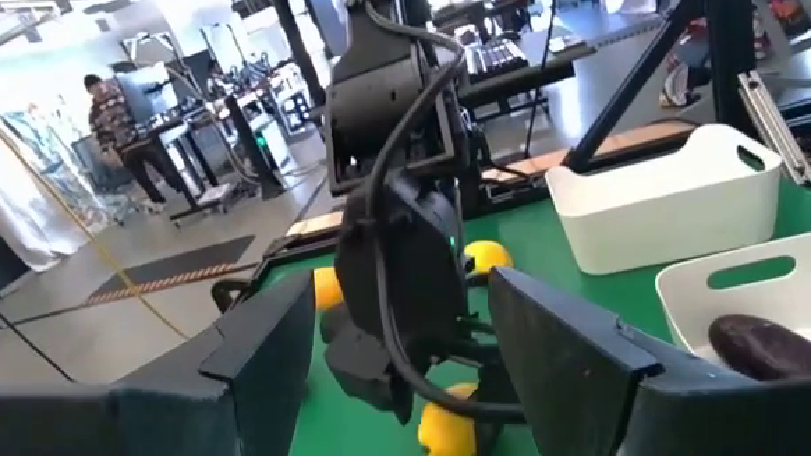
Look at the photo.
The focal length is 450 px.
Is a small rightward camera yaw a good way to centre the dark purple eggplant located at (762, 350)?
Yes
Interpolating halfway from the yellow fruit located at (446, 438) toward the dark purple eggplant located at (762, 350), is the new point to the right or left of where you started?
Right
